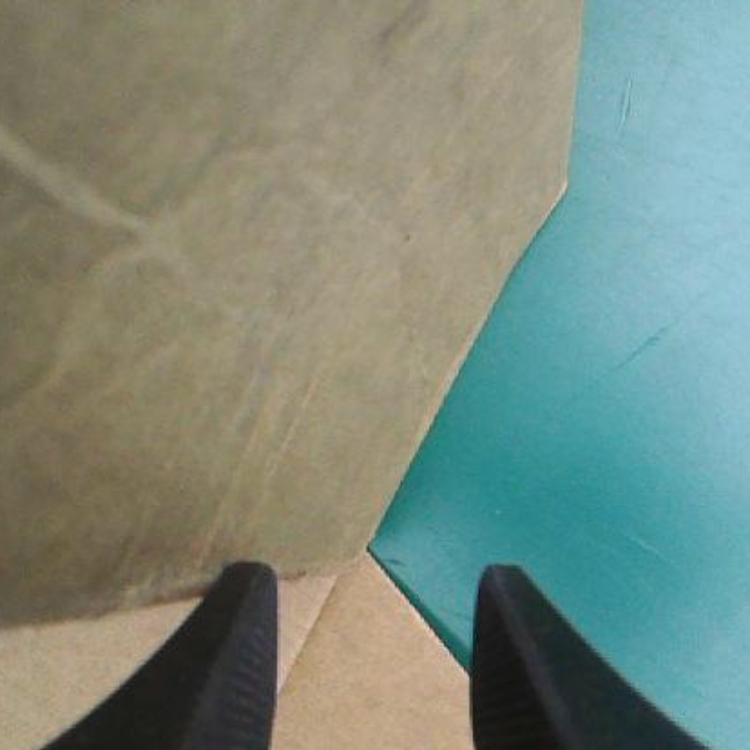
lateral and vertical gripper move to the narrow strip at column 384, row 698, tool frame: Right by 0.4 centimetres, down by 7.6 centimetres.
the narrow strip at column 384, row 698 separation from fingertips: 10.8 centimetres.
